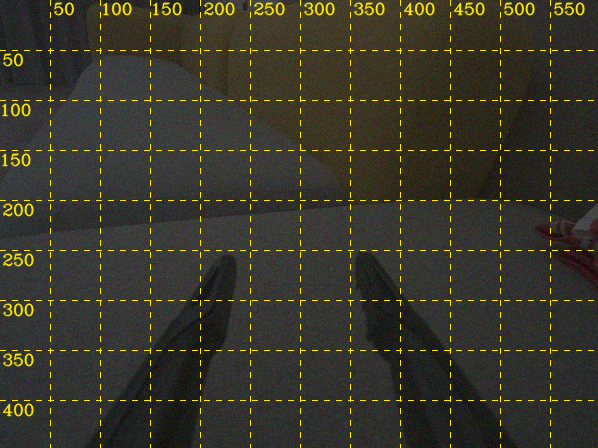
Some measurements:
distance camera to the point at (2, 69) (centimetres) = 255.6
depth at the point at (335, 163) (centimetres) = 69.9
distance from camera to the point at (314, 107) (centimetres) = 76.0
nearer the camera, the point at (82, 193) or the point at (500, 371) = point at (500, 371)
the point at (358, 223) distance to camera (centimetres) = 35.3
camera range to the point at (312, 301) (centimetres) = 21.8
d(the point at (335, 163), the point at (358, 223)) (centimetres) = 37.2
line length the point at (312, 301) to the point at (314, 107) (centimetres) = 64.2
